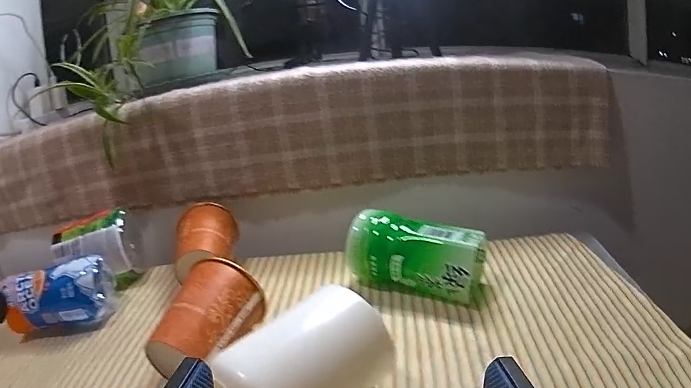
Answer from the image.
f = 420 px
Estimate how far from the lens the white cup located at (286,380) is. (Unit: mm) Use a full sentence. The estimated depth of the white cup located at (286,380) from the camera is 205 mm.
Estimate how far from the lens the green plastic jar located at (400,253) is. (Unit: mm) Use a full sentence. The estimated depth of the green plastic jar located at (400,253) from the camera is 353 mm.
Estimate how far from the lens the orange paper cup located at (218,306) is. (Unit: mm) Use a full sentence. The estimated depth of the orange paper cup located at (218,306) from the camera is 288 mm.
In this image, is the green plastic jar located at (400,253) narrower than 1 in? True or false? False
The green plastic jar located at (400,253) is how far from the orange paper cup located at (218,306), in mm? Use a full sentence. The green plastic jar located at (400,253) lies at a distance from the orange paper cup located at (218,306) of about 155 mm.
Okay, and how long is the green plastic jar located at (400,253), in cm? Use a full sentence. Along its longest axis, the green plastic jar located at (400,253) measures 12.1 cm.
